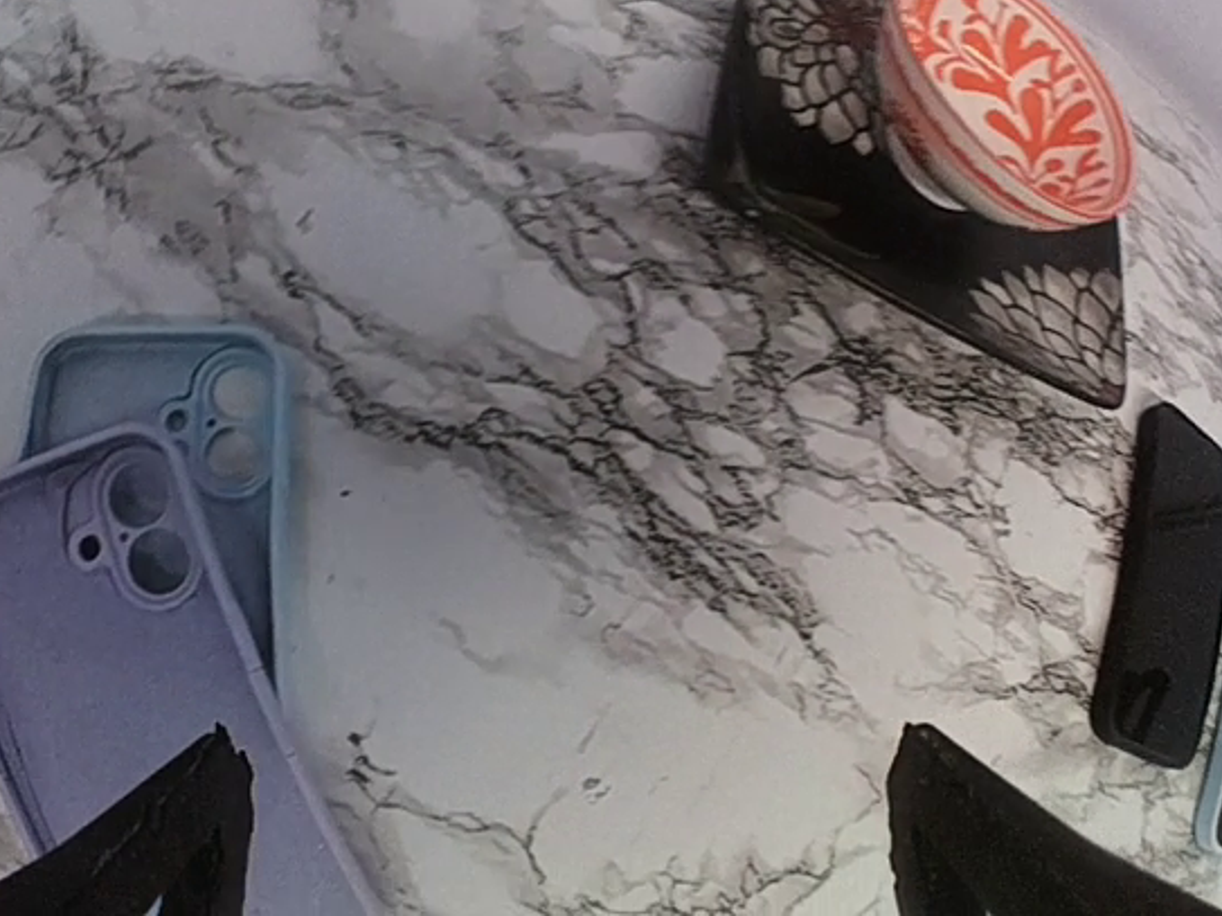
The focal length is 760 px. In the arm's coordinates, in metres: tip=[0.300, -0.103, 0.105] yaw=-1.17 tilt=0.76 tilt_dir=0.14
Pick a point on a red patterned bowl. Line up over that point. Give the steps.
Red patterned bowl: pixel (1004, 118)
Where the gripper would land: (481, 706)
Offset right in the image ≈ 0.204 m
Offset up in the image ≈ 0.201 m
Image right, in the arm's axes = (cos(yaw), sin(yaw)) = (cos(-1.17), sin(-1.17)) = (0.390, -0.921)
Image up, in the arm's axes = (-sin(yaw), cos(yaw)) = (0.921, 0.390)
Move = offset right × image right + offset up × image up = 0.204 × (0.390, -0.921) + 0.201 × (0.921, 0.390) = (0.265, -0.109) m
Goal = tip + move = (0.300, -0.103) + (0.265, -0.109) = (0.565, -0.212) m
Length of the move = √(0.265² + (-0.109)²) = 0.287 m
Lined up already (within 0.02 m)? 0.287 ≥ 0.02, so no
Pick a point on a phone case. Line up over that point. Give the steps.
Phone case: pixel (100, 629)
Where the gripper would land: (481, 706)
Offset right in the image ≈ -0.096 m
Offset up in the image ≈ 0.015 m
Image right, in the arm's axes = (cos(yaw), sin(yaw)) = (cos(-1.17), sin(-1.17)) = (0.390, -0.921)
Image up, in the arm's axes = (-sin(yaw), cos(yaw)) = (0.921, 0.390)
Move = offset right × image right + offset up × image up = -0.096 × (0.390, -0.921) + 0.015 × (0.921, 0.390) = (-0.024, 0.094) m
Goal = tip + move = (0.300, -0.103) + (-0.024, 0.094) = (0.276, -0.009) m
Length of the move = √((-0.024)² + 0.094²) = 0.097 m
Lined up already (within 0.02 m)? 0.097 ≥ 0.02, so no
